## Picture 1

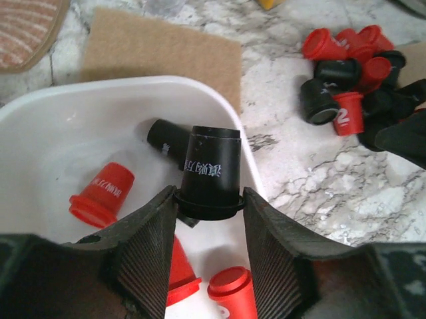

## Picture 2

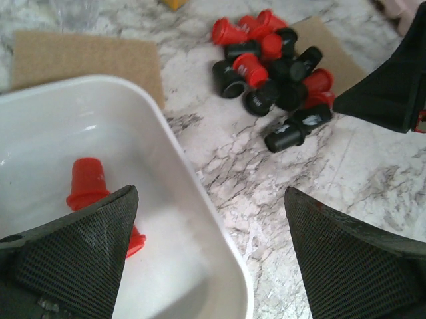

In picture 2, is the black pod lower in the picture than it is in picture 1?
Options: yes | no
no
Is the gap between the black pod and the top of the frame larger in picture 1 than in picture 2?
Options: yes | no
yes
